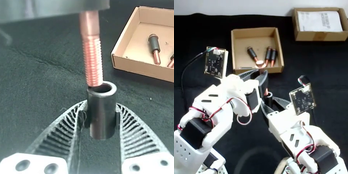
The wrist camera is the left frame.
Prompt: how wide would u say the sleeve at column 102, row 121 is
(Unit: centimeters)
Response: Around 1.9cm, I'd say.

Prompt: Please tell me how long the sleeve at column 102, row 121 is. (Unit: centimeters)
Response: It measures roughly 4.1cm.

